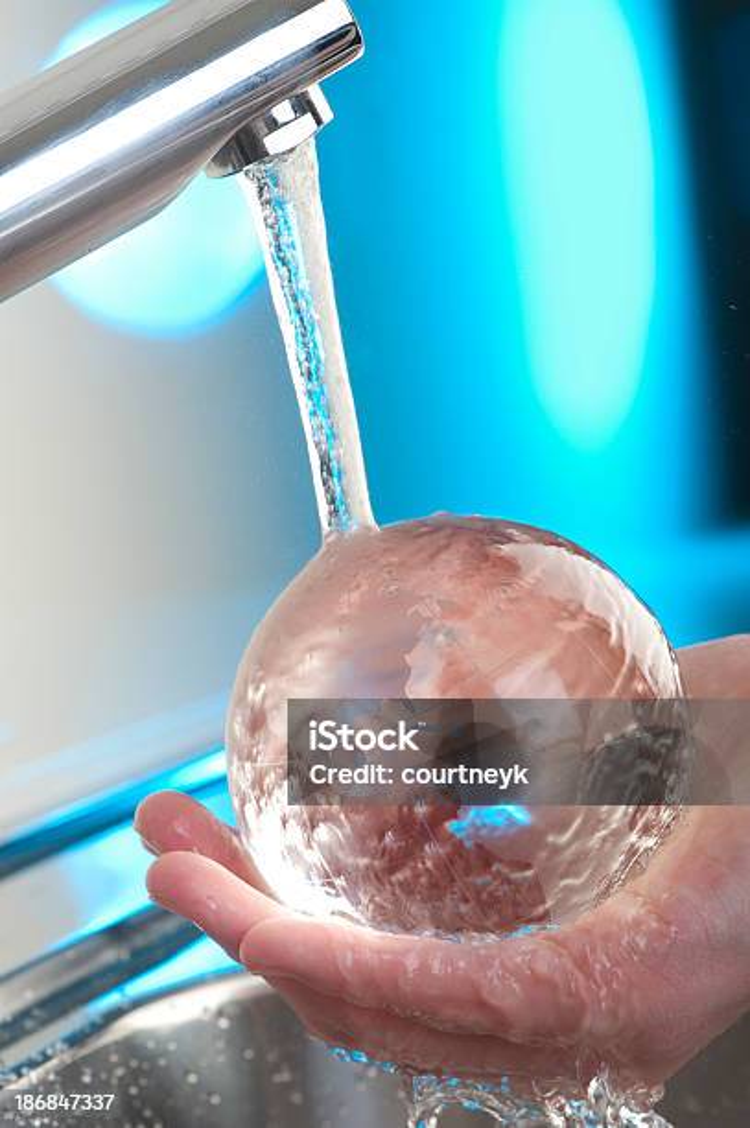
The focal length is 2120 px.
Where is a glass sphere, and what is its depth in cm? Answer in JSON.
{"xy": [448, 651], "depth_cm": 45.9}
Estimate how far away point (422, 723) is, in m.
0.459
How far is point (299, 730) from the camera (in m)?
0.461
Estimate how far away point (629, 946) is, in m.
0.484
